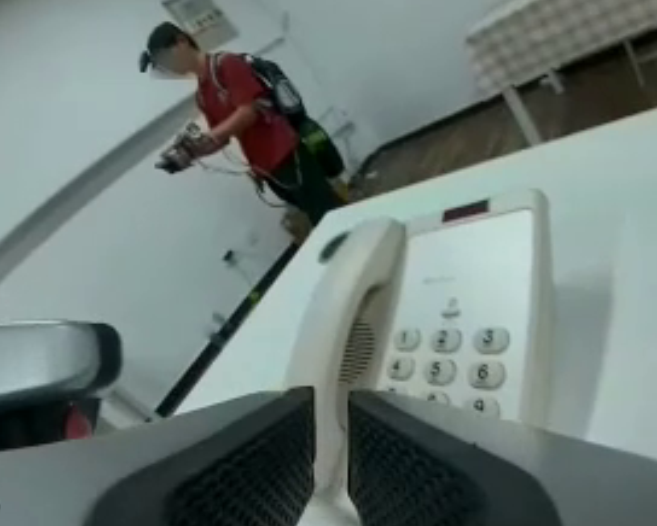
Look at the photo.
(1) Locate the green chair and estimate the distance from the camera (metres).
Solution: I don't see the green chair anywhere in the frame.
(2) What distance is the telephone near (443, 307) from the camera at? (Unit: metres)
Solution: around 0.20 metres
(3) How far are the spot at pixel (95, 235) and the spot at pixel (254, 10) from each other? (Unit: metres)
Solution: around 2.12 metres
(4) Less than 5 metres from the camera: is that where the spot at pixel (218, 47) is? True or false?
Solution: true
